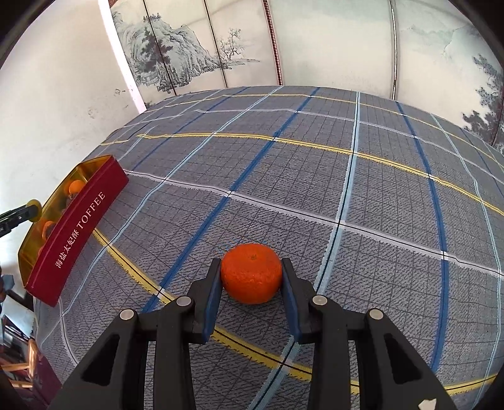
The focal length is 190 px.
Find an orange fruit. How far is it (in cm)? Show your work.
Location: (251, 268)
Opposite edges: (220, 273), (281, 273)
Apparent size = 281 - 220 = 61 px
Real size ≈ 3.3 cm
Depth = focal length · real size / apparent size = 190 · 3.3 / 61 = 10.3 cm
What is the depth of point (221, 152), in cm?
24.3
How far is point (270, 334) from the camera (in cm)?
10.2
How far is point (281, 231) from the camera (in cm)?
14.9
